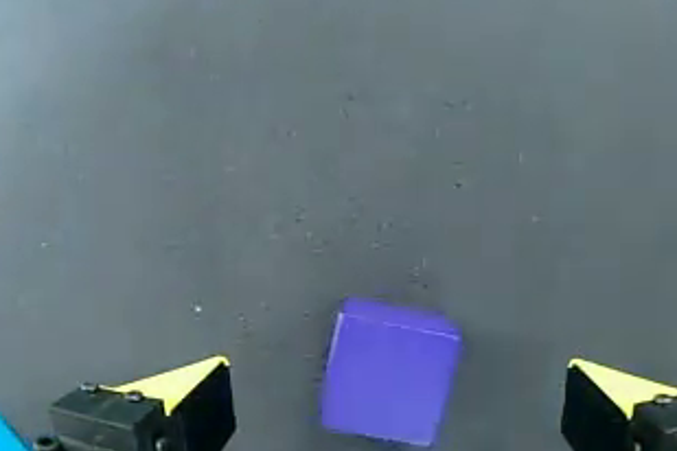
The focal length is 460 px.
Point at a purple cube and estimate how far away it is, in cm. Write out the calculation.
Location: (395, 368)
Opposite edges: (327, 361), (450, 385)
Size in pixels = √((450 − 327)² + (385 − 361)²) = 125 px
Real size ≈ 3.0 cm
Distance = focal length × real size ÷ size in pixels = 460 × 3.0 ÷ 125 = 11.0 cm
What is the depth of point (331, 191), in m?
0.14
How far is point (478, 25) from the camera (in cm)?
14.6
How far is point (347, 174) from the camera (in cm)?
14.1
